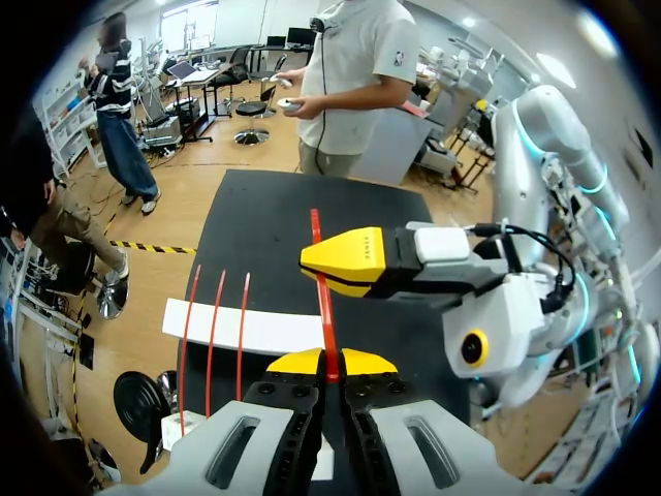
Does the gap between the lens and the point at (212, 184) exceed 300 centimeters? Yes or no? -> no
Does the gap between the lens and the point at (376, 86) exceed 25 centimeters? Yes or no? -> yes
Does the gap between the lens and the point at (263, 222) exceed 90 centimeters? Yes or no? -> no
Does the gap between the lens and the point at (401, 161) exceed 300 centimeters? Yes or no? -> no
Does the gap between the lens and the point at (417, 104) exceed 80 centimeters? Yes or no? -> yes
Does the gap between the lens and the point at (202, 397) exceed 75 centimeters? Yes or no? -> no
